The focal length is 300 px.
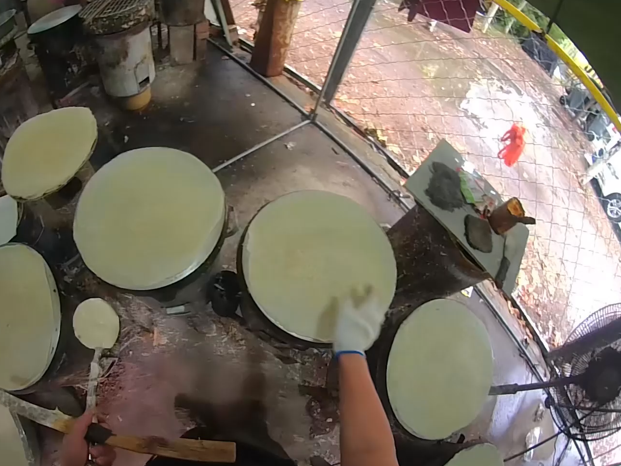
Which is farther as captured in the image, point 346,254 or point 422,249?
point 422,249

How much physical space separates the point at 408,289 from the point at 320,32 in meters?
3.513

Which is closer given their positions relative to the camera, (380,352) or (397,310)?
(380,352)

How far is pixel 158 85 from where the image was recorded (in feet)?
6.266

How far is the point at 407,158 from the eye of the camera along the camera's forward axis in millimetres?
2291

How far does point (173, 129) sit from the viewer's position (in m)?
1.768

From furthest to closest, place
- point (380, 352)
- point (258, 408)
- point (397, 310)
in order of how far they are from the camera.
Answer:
point (258, 408), point (397, 310), point (380, 352)

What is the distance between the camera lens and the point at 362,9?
1600 millimetres

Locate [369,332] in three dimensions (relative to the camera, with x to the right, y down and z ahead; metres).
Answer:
(0.116, 0.192, 0.542)

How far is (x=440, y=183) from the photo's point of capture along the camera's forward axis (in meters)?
0.813

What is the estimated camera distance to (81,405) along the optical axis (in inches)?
34.13

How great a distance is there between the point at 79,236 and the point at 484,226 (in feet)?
3.649

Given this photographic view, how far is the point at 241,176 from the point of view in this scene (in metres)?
1.714

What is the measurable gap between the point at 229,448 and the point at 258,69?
8.242ft

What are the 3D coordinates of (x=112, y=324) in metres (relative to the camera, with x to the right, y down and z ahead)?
(-0.343, 0.168, 0.419)

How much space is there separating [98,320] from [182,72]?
7.548ft

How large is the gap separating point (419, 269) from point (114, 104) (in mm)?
2318

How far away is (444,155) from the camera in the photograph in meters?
0.883

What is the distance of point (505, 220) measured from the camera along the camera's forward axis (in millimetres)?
773

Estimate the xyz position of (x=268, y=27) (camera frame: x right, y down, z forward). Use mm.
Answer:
(-298, -1670, 1965)

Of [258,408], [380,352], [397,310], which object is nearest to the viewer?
[380,352]

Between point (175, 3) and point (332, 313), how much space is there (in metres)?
2.349

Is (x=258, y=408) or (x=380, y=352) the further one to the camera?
(x=258, y=408)
